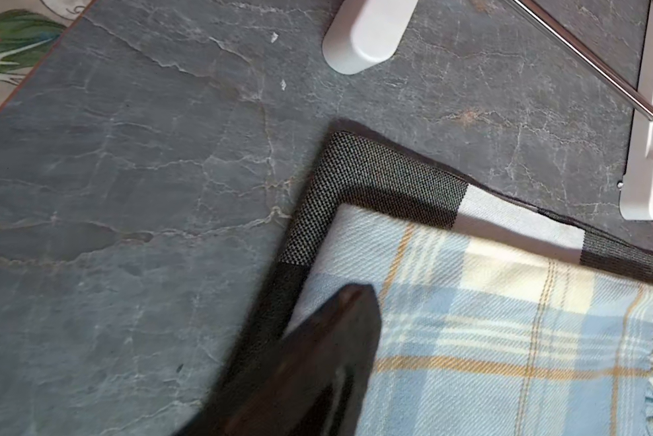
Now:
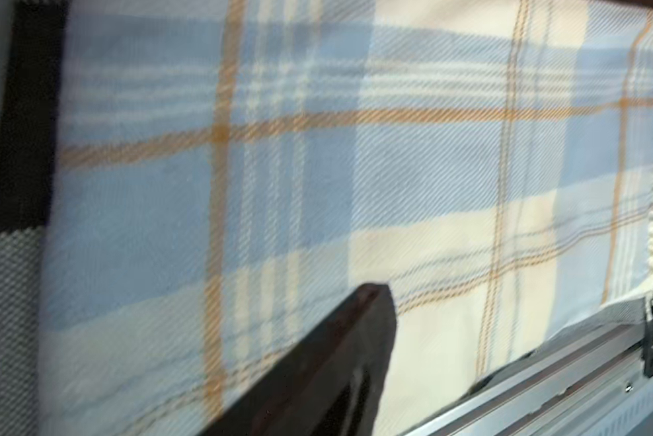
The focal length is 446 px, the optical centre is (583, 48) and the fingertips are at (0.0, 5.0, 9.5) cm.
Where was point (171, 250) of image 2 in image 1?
out of view
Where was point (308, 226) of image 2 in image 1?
out of view
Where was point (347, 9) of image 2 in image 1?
[445, 276]
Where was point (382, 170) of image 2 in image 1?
[436, 412]
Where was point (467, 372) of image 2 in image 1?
out of view
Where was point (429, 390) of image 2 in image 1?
out of view
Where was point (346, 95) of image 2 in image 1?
[428, 342]
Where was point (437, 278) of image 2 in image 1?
out of view
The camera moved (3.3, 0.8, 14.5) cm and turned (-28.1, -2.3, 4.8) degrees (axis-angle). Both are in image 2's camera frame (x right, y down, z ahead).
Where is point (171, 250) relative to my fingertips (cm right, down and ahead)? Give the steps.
Same point in image 1: out of view, so can't triangulate
Depth ≈ 17.7 cm
Right of the camera ≈ -16.4 cm
Down from the camera ≈ 7.5 cm
From the fingertips = (right, down, depth) − fingertips = (-16.4, 7.5, 17.7) − (0.0, 5.0, 9.5) = (-16.4, 2.5, 8.2) cm
Would the fingertips close on that exact spot? no
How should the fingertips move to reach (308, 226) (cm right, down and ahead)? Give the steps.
Same point in image 1: out of view, so can't triangulate
Depth ≈ 21.4 cm
Right of the camera ≈ -13.2 cm
Down from the camera ≈ 8.0 cm
From the fingertips = (right, down, depth) − fingertips = (-13.2, 8.0, 21.4) − (0.0, 5.0, 9.5) = (-13.2, 3.0, 11.9) cm
Would the fingertips close on that exact spot? no
